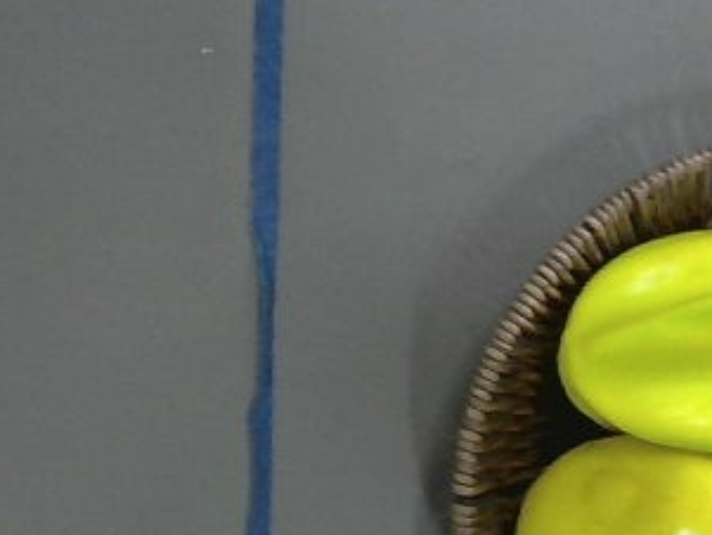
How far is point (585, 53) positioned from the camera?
0.382 metres

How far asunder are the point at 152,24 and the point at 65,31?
30mm

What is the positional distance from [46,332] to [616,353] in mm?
186

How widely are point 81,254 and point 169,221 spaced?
31 mm

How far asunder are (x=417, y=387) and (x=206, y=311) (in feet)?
0.253

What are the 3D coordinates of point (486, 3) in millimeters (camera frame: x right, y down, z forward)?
(46, -92, 378)

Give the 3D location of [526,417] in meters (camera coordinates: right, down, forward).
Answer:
(0.056, 0.049, 0.367)

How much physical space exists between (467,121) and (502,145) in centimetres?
1.5

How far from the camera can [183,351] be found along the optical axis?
37.6 cm

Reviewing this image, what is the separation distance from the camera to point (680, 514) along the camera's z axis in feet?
1.046

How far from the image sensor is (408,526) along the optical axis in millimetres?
387

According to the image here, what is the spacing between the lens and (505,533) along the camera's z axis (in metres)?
0.353

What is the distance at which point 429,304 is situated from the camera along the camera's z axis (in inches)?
15.05

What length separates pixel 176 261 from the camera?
1.225ft

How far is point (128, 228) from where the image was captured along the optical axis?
0.371 m

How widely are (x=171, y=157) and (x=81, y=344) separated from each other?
2.76 inches

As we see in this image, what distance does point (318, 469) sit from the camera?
38.2cm

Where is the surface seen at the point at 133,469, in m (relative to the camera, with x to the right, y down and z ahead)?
(-0.075, 0.068, 0.377)
